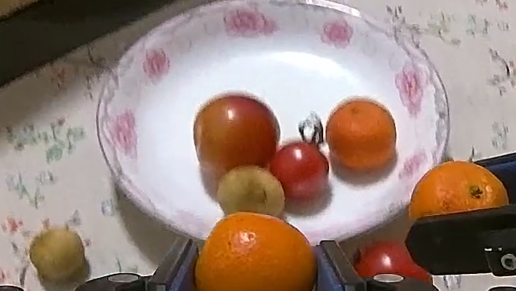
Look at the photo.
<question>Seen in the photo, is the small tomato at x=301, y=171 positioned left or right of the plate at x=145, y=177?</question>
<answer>Right.</answer>
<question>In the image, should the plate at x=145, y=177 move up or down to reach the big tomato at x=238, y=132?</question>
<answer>Up.</answer>
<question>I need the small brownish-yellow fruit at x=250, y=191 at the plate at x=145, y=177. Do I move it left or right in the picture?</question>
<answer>Left.</answer>
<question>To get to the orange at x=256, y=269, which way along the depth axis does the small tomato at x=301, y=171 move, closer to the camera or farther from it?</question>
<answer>Closer.</answer>
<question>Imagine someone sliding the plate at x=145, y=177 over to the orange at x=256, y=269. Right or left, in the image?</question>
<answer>Right.</answer>
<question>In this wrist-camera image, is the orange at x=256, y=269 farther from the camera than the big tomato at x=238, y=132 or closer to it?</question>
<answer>Closer.</answer>
